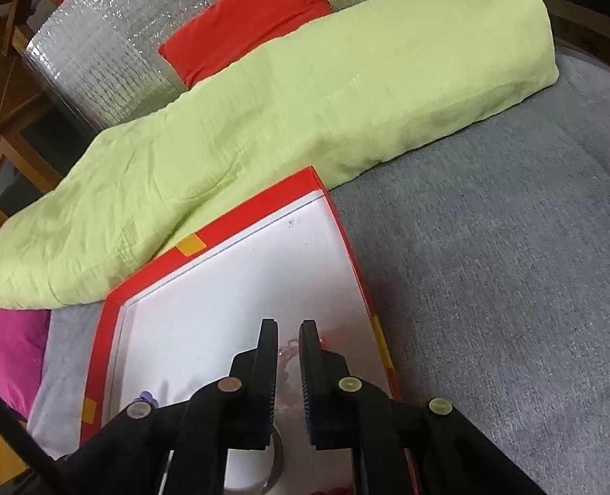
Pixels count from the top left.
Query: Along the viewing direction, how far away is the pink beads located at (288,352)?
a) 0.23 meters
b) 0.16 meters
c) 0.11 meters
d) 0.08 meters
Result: b
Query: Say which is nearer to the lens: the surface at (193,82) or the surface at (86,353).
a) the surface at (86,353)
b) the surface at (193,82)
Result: a
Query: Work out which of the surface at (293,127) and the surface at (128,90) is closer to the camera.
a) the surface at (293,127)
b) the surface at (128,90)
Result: a
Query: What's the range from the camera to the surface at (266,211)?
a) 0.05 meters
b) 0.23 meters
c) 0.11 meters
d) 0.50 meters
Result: b
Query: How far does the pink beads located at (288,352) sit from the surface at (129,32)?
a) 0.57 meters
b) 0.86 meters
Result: b
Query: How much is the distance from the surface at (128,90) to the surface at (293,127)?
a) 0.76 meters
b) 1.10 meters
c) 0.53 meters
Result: a
